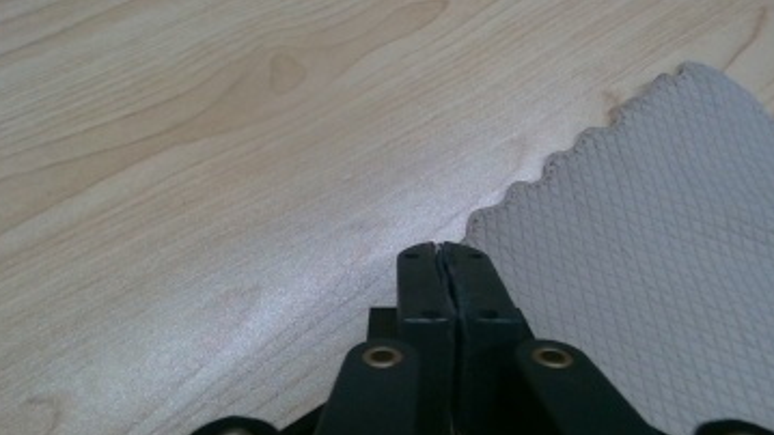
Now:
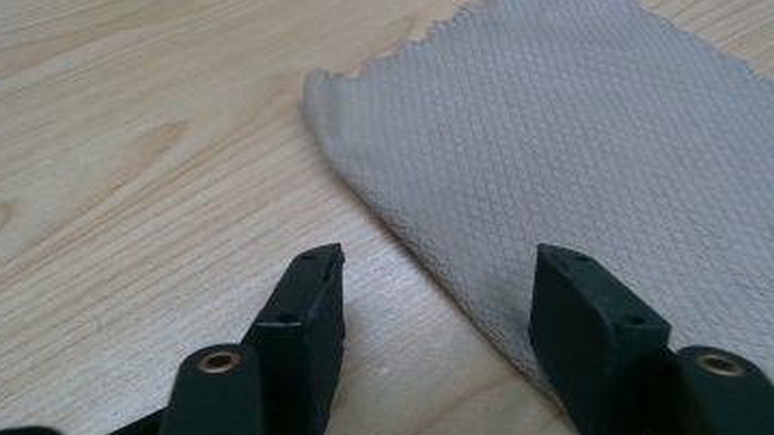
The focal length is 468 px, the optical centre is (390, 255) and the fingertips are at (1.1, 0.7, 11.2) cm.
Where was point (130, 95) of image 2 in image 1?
[190, 245]
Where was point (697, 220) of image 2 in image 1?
out of view
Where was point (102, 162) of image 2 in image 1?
[160, 342]
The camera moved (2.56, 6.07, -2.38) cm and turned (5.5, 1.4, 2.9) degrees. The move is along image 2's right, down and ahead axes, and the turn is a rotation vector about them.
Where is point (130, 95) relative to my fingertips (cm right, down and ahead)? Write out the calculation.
Same point in image 1: (190, 245)
Lens distortion: small
Corrected for the turn = (190, 245) rotated by (-5.5, -1.4, -2.9) degrees = (176, 301)
Disparity in y = 301 − 95 = 206 px
Pixels from centre = 301 − 255 = 46 px
Depth = (focal length × move down − pixels from centre × move ahead) / disparity = (468 × 6.07 − 46 × (-2.38)) / 206 = (2840.76 − (-109.48)) / 206 = 2950.24 / 206 = 14.3 cm
Right of the camera = (x − centre x) × depth / focal length = (130 − 390) × 14.3 / 468 = -7.9 cm
Down from the camera = (y − centre y) × depth / focal length = (95 − 255) × 14.3 / 468 = -4.9 cm
From the fingertips = (right, down, depth) − fingertips = (-7.9, -4.9, 14.3) − (1.1, 0.7, 11.2) = (-9.0, -5.6, 3.1) cm
Between the fingers? no
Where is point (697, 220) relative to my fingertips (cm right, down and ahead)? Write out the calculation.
Same point in image 1: out of view, so can't triangulate
Depth by eye ≈ 12.2 cm
Right of the camera = (x − centre x) × depth / focal length = (697 − 390) × 12.2 / 468 = 8.0 cm
Down from the camera = (y − centre y) × depth / focal length = (220 − 255) × 12.2 / 468 = -0.9 cm
From the fingertips = (right, down, depth) − fingertips = (8.0, -0.9, 12.2) − (1.1, 0.7, 11.2) = (6.9, -1.6, 1.0) cm
Between the fingers? no
